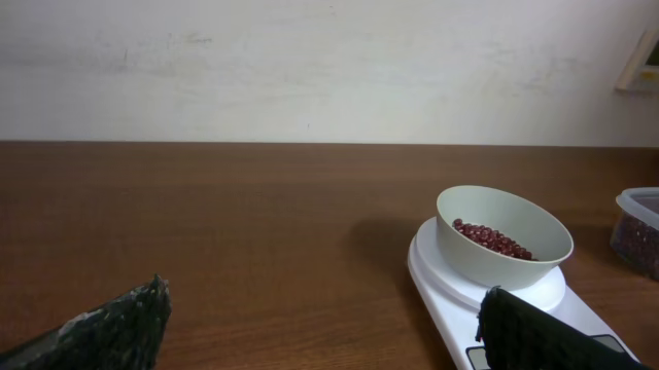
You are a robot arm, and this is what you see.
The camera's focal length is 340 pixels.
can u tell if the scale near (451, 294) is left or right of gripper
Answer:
From what I can see, right.
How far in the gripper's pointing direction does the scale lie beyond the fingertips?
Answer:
Still 15.4 cm.
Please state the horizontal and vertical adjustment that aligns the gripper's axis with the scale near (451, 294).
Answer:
Move the gripper 10.9 cm right and 14.7 cm down.
